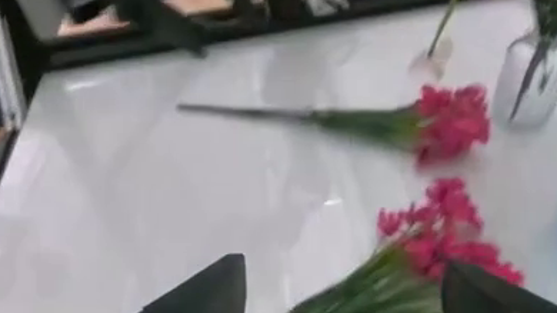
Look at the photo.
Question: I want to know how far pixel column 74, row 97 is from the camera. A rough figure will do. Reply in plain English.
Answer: It's roughly 24 inches from the lens.

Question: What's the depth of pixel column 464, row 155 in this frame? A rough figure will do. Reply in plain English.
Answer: It's roughly 18 inches from the lens.

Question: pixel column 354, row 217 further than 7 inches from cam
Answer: Yes

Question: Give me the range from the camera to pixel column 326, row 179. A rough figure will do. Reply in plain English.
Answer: Depth: 18 inches.

